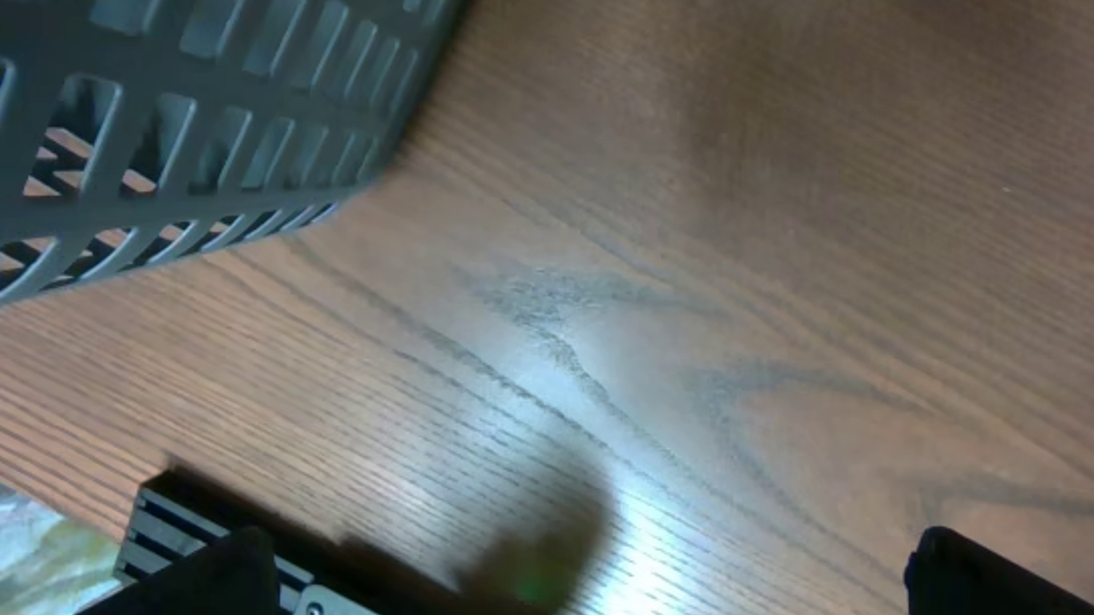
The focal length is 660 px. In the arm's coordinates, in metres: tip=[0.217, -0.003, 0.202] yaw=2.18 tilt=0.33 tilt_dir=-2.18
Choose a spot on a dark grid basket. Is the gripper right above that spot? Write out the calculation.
Dark grid basket: at (174, 105)
Going straight down, the gripper lands at: (635, 338)
Error right in the image ≈ -0.104 m
Error up in the image ≈ 0.077 m
Image right, in the arm's axes = (cos(yaw), sin(yaw)) = (cos(2.18), sin(2.18)) = (-0.572, 0.820)
Image up, in the arm's axes = (-sin(yaw), cos(yaw)) = (-0.820, -0.572)
Move = error right × image right + error up × image up = -0.104 × (-0.572, 0.820) + 0.077 × (-0.820, -0.572) = (-0.004, -0.129) m
Goal = tip + move = (0.217, -0.003) + (-0.004, -0.129) = (0.213, -0.132) m
Length of the move = √((-0.004)² + (-0.129)²) = 0.129 m
Lined up (within 0.02 m)? 0.129 ≥ 0.02, so no
